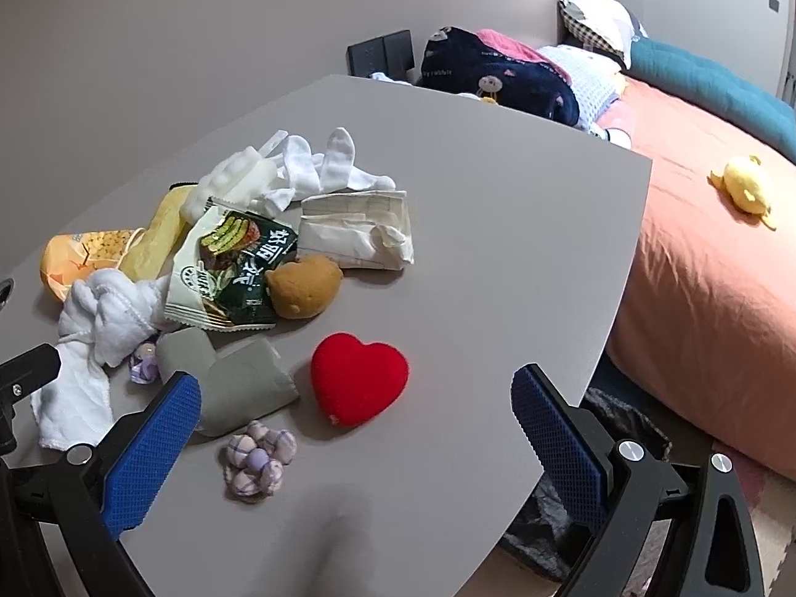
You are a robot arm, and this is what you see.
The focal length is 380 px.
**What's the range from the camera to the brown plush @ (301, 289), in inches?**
approx. 8.2 inches

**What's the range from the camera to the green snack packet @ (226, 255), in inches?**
approx. 9.3 inches

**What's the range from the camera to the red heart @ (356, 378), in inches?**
approx. 6.7 inches

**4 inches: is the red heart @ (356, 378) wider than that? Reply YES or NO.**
NO

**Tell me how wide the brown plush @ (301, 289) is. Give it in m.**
approx. 0.043 metres

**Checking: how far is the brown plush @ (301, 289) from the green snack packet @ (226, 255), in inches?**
approx. 2.5 inches

